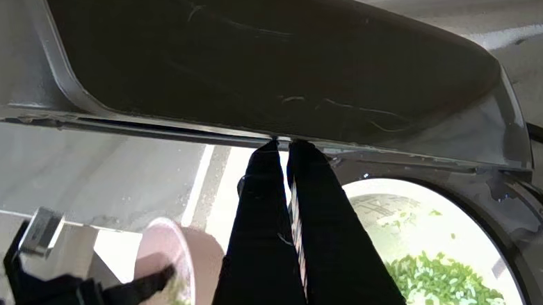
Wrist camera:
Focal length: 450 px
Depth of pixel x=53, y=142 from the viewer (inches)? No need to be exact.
~26in
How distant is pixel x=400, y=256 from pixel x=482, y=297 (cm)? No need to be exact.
~7cm
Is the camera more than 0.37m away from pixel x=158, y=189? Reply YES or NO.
YES
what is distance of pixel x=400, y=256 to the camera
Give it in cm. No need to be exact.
~40cm
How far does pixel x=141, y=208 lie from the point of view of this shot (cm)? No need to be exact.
~75cm
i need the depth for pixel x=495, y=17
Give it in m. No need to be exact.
~0.45m
